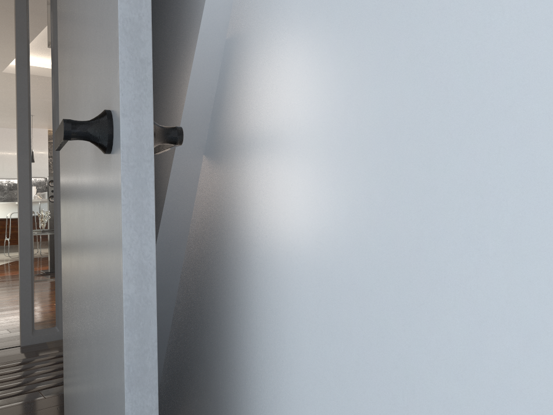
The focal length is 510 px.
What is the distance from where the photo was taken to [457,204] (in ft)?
1.25

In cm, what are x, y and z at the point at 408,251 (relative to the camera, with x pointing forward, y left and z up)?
(43, -11, -4)

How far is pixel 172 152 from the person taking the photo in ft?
3.04

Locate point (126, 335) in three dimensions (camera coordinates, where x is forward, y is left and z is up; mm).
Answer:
(668, 185, -159)

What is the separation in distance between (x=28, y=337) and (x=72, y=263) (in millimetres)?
2572

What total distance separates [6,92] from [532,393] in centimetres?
852

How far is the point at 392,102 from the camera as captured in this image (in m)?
0.45

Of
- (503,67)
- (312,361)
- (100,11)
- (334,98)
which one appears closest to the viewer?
(503,67)

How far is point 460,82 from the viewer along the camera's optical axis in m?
0.37

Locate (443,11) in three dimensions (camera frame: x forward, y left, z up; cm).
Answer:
(39, -13, 15)

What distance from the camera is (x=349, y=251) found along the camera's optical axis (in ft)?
1.70

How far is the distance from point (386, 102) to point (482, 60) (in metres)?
0.12

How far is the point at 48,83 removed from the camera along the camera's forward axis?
3547 millimetres

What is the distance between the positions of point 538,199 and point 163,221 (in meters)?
0.78

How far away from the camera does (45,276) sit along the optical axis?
11.6 feet

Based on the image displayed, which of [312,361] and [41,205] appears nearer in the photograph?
[312,361]

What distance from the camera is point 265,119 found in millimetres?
703

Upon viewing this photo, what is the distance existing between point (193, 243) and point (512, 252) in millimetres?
757

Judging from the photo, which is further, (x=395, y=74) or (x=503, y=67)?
(x=395, y=74)

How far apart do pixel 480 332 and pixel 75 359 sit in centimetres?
107

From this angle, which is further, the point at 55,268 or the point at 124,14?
the point at 55,268

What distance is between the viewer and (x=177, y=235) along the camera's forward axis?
1.04m

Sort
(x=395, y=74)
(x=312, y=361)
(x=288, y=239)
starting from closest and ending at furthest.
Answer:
1. (x=395, y=74)
2. (x=312, y=361)
3. (x=288, y=239)
